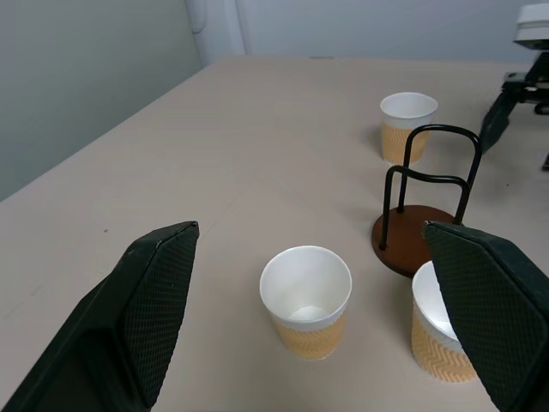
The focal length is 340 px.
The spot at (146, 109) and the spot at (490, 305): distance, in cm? roughly 83.8 cm
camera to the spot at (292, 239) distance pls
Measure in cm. Roughly 40.9 cm.
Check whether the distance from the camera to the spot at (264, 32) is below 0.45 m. nope
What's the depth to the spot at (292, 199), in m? Maybe 0.461 m.
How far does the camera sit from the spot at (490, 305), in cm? 7.2 cm or so.
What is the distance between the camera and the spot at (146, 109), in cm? Maybe 79.1 cm.
